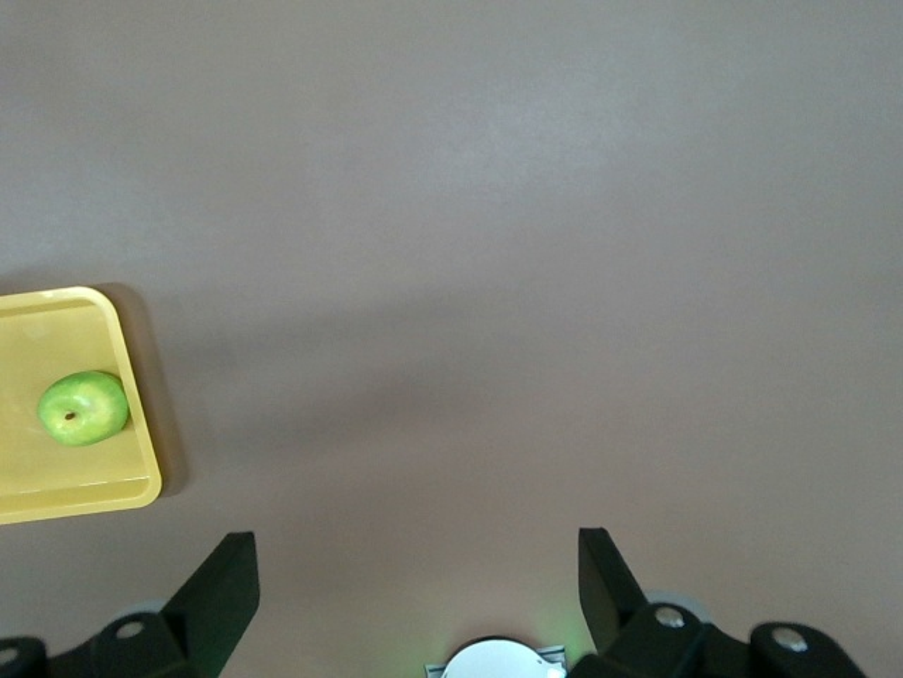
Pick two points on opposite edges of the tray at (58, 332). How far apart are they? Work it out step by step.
Real size ≈ 27.0 cm
Edges: (55, 289), (82, 513)
Apparent size = √((82 − 55)² + (513 − 289)²) = 226 px
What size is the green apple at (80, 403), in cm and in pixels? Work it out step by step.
Real size ≈ 7.8 cm
Edges: (71, 374), (94, 442)
Apparent size = √((94 − 71)² + (442 − 374)²) = 72 px
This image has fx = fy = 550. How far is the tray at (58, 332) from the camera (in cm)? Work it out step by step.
Depth = focal length × real size / apparent size = 550 × 27.0 / 226 = 65.7 cm
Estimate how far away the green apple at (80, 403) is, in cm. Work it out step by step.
Depth = focal length × real size / apparent size = 550 × 7.8 / 72 = 59.6 cm
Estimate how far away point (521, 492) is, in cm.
66.4
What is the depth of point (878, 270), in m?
0.592
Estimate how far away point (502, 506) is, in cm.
66.9
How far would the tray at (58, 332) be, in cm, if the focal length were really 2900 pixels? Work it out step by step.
Depth = focal length × real size / apparent size = 2900 × 27.0 / 226 = 346.5 cm
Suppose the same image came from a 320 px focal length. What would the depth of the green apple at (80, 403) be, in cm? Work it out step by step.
Depth = focal length × real size / apparent size = 320 × 7.8 / 72 = 34.7 cm
